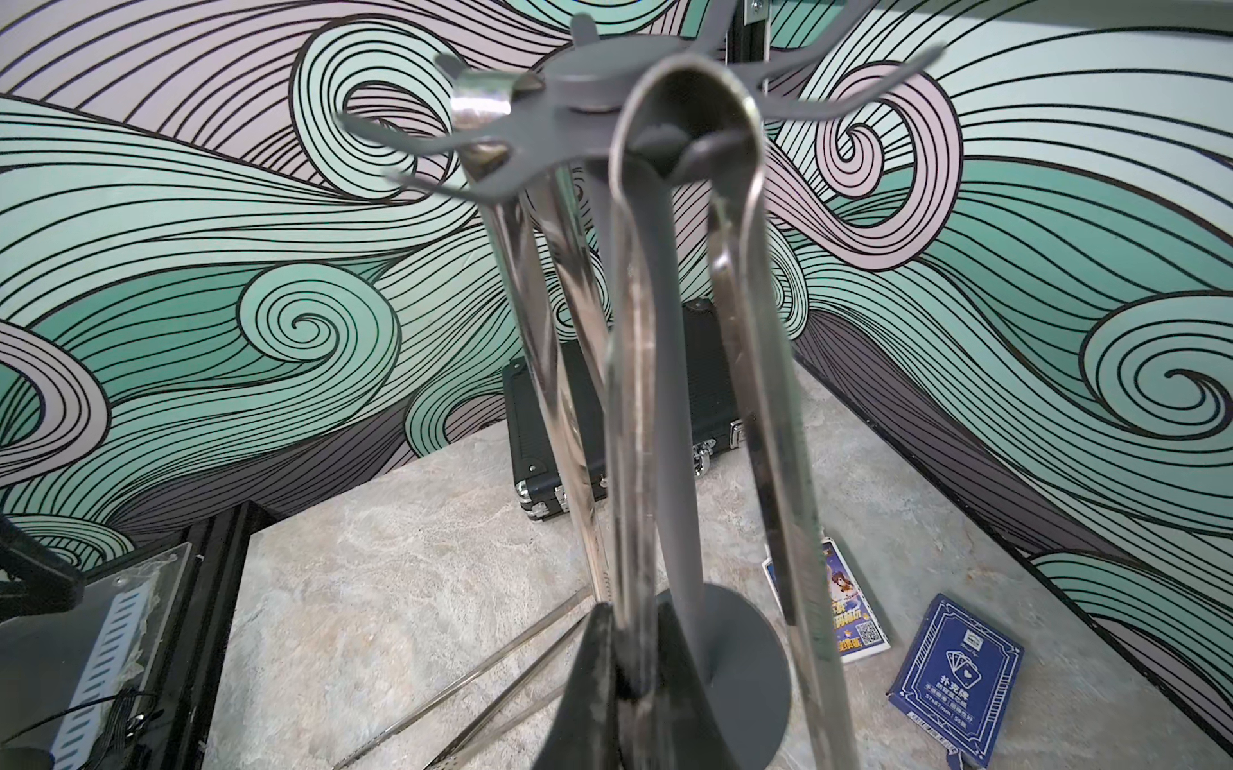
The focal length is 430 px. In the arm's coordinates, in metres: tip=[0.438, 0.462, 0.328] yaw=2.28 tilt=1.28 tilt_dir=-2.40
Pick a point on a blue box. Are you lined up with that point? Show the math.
Blue box: at (952, 685)
Where the gripper would land if lowered straight down: (630, 627)
Offset right in the picture ≈ 0.214 m
Offset up in the picture ≈ 0.057 m (measured parallel to the ground, though from here the point appears below the landing spot)
Picture right, in the arm's axes = (cos(yaw), sin(yaw)) = (cos(2.28), sin(2.28)) = (-0.651, 0.759)
Picture up, in the arm's axes = (-sin(yaw), cos(yaw)) = (-0.759, -0.651)
Move = offset right * picture right + offset up * picture up = 0.214 * (-0.651, 0.759) + 0.057 * (-0.759, -0.651) = (-0.183, 0.125) m
Goal = tip + move = (0.438, 0.462) + (-0.183, 0.125) = (0.255, 0.587) m
Length of the move = sqrt((-0.183)^2 + 0.125^2) = 0.222 m
Lined up (within 0.02 m)? 0.222 >= 0.02, so no
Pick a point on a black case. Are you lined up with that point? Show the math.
Black case: at (533, 495)
Where the gripper would land if lowered straight down: (630, 627)
Offset right in the picture ≈ -0.131 m
Offset up in the picture ≈ 0.216 m
Picture right, in the arm's axes = (cos(yaw), sin(yaw)) = (cos(2.28), sin(2.28)) = (-0.651, 0.759)
Picture up, in the arm's axes = (-sin(yaw), cos(yaw)) = (-0.759, -0.651)
Move = offset right * picture right + offset up * picture up = -0.131 * (-0.651, 0.759) + 0.216 * (-0.759, -0.651) = (-0.079, -0.240) m
Goal = tip + move = (0.438, 0.462) + (-0.079, -0.240) = (0.359, 0.222) m
Length of the move = sqrt((-0.079)^2 + (-0.240)^2) = 0.253 m
Lined up (within 0.02 m)? 0.253 >= 0.02, so no
